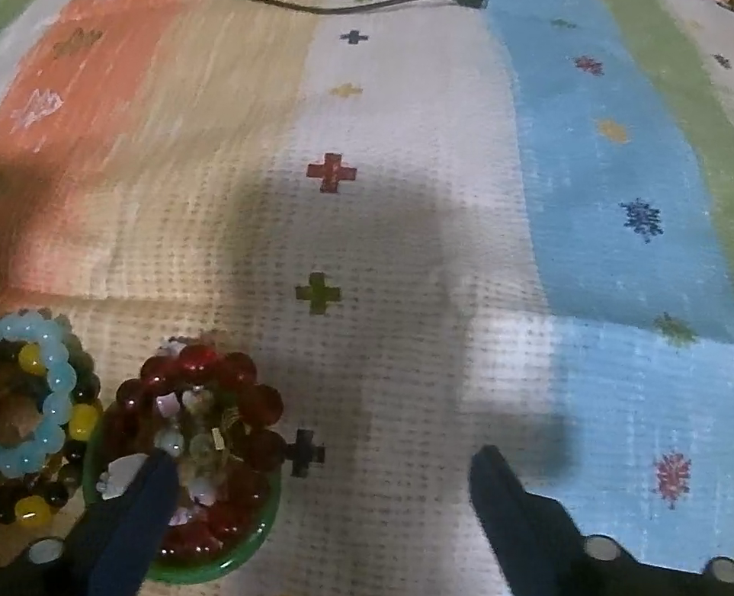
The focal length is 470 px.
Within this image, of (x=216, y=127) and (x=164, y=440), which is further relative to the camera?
(x=216, y=127)

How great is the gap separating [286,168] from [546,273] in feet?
0.371

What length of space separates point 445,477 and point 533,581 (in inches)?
2.72

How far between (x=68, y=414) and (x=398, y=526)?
120mm

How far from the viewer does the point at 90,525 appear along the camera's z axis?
0.070m

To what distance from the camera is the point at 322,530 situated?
0.438 feet

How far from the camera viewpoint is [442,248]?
174 millimetres

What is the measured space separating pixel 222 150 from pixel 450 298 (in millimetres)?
119

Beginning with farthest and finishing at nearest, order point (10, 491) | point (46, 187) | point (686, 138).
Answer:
point (686, 138) > point (46, 187) > point (10, 491)

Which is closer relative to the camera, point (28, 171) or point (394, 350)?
point (394, 350)

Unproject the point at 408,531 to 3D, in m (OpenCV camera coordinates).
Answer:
(0.014, 0.072, 0.133)

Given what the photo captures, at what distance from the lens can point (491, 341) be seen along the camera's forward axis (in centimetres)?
15.6

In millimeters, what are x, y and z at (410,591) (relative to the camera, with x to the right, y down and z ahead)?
(15, 90, 125)

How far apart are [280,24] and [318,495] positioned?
0.830 feet

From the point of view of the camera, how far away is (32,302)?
0.531 ft

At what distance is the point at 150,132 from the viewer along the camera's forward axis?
0.664 ft

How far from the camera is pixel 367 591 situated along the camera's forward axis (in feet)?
0.409

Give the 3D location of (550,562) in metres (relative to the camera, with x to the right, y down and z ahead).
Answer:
(0.034, 0.046, 0.069)

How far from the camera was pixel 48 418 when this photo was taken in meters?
0.133

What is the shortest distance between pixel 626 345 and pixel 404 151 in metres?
0.121

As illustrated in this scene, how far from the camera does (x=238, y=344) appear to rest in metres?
0.159

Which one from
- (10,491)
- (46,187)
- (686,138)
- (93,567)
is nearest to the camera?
(93,567)

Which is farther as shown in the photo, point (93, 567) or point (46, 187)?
point (46, 187)
